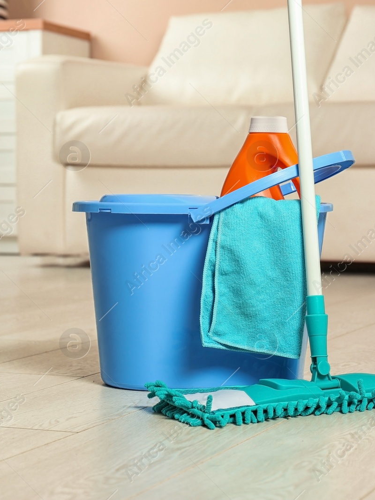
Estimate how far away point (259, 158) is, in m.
2.24
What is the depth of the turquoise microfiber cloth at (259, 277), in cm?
215.2
